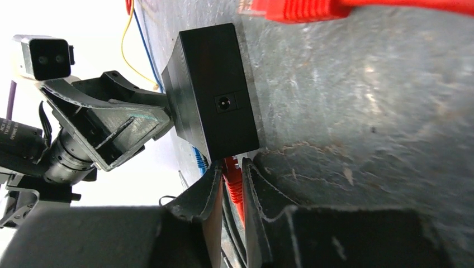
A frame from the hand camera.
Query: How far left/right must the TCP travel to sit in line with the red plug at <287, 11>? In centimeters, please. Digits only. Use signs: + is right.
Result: +1.6
